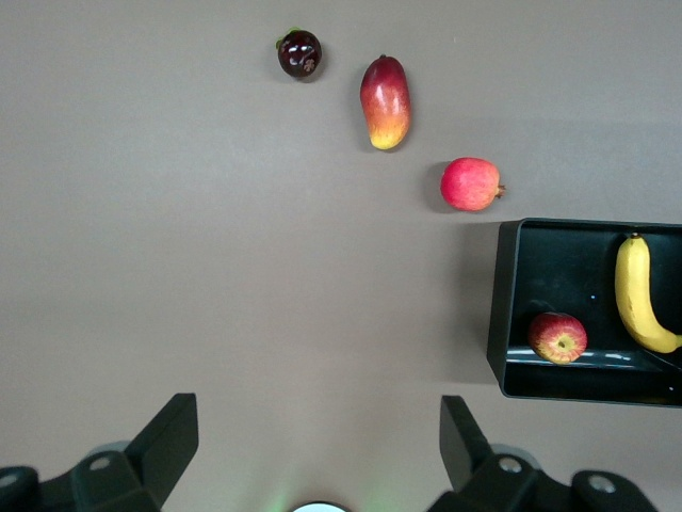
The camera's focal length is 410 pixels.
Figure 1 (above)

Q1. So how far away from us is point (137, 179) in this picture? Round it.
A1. 64cm.

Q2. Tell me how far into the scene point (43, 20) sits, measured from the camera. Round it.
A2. 61cm.

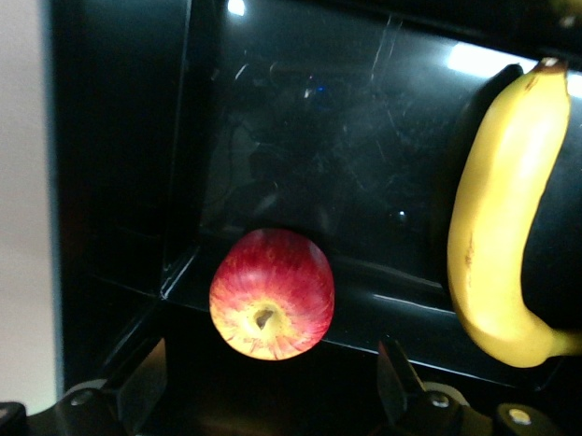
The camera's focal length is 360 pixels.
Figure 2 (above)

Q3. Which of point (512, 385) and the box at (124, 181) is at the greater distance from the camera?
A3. Point (512, 385).

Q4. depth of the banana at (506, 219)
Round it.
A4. 18cm.

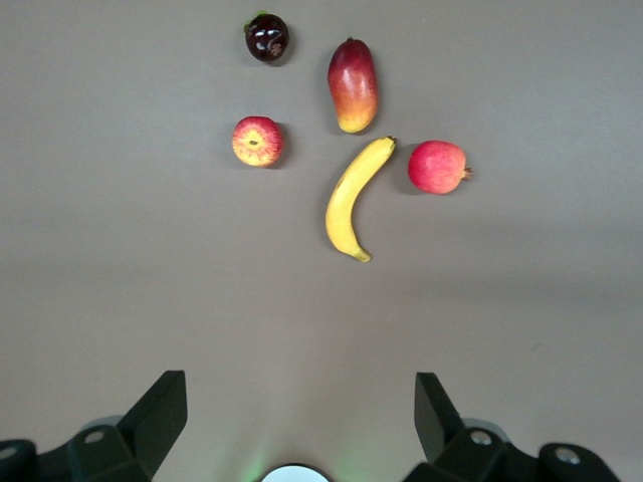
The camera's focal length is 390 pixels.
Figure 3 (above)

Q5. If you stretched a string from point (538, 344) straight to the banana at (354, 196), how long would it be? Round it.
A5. 39cm.

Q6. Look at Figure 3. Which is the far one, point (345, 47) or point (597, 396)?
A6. Point (597, 396).

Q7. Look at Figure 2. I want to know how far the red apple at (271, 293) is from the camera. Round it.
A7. 19cm.

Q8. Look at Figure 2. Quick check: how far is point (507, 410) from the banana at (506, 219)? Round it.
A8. 11cm.

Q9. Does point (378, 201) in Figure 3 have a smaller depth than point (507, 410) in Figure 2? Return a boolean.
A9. False

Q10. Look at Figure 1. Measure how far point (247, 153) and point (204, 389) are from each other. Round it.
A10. 39cm.

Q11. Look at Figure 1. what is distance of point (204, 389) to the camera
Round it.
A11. 68cm.

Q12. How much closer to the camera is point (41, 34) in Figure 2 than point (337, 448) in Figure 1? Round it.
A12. 57cm.

